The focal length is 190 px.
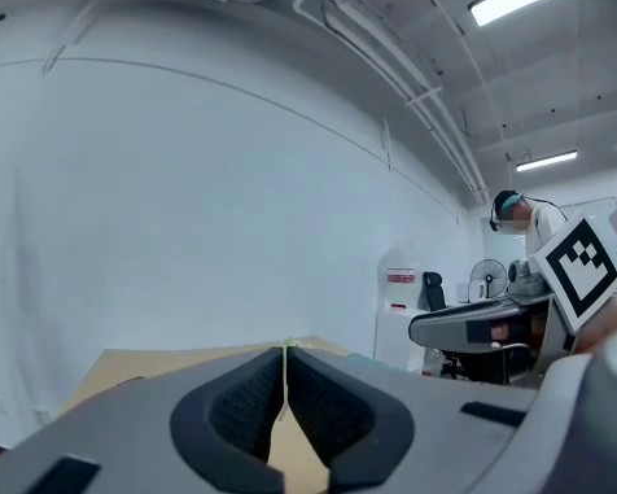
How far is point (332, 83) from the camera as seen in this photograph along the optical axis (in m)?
1.69

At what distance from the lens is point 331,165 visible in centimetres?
149.3

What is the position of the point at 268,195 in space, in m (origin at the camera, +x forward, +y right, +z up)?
(1.118, -0.229, 0.308)

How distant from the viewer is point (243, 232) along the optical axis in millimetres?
994

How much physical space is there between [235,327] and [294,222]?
0.70 m

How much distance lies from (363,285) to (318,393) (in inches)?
62.35

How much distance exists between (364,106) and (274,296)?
225.6cm

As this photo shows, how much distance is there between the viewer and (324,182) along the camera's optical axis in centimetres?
141.8

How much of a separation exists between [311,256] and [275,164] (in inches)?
24.90

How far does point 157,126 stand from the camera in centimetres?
75.2

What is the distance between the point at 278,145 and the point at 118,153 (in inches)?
36.33

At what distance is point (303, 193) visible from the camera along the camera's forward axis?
1.28 m

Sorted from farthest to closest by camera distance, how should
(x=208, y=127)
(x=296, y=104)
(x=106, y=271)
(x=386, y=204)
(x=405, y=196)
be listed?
(x=405, y=196) → (x=386, y=204) → (x=296, y=104) → (x=208, y=127) → (x=106, y=271)

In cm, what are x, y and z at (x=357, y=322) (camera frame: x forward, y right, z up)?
(150.1, 39.6, -59.8)

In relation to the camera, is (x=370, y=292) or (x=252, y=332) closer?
(x=252, y=332)

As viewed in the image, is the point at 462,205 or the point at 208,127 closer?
the point at 208,127

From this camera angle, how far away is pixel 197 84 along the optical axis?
2.927ft

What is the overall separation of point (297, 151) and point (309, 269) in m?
0.82

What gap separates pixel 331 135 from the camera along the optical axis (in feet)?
5.08

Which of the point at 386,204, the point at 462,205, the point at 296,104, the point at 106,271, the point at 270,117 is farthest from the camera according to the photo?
the point at 462,205

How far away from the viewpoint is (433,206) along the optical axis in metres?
2.84

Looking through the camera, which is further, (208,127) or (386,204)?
(386,204)

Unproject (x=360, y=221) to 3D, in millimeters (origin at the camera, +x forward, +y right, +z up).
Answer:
(1634, 442, 218)
